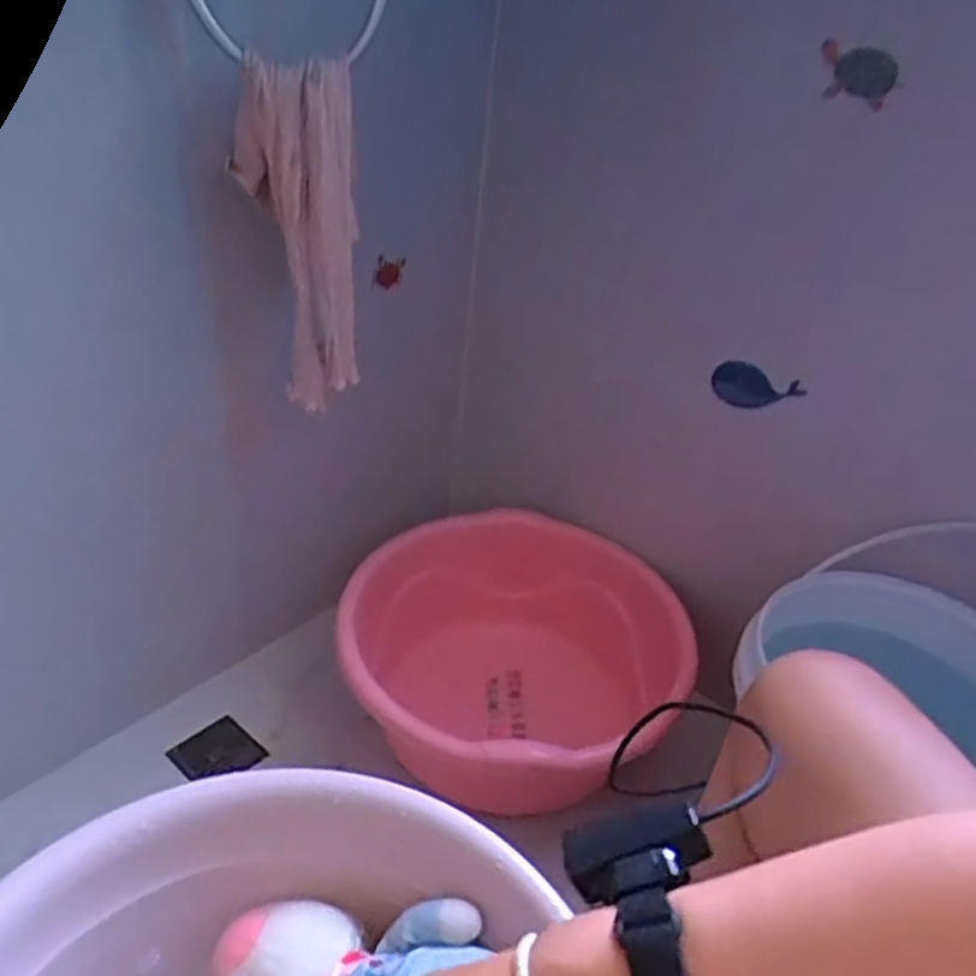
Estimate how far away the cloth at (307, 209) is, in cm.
85.8
